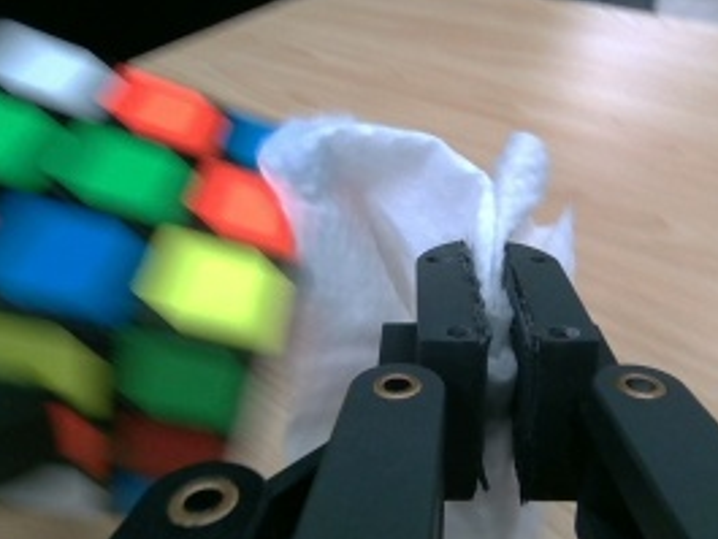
The photo places point (654, 93) at a depth of 13.3 inches.
From the camera, point (521, 6) is more distant than point (467, 199) by 13.8 inches.
Relative to the camera, point (220, 50) is deeper than point (96, 413) by 16.0 inches.
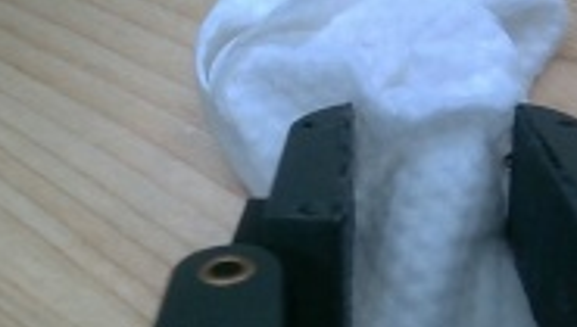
The photo places point (101, 297) at a depth of 4.7 inches.
From the camera, point (382, 10) is more distant than point (307, 175) by 1.0 inches.
Relative to the camera, point (148, 272) is deeper than point (472, 297) by 1.3 inches.
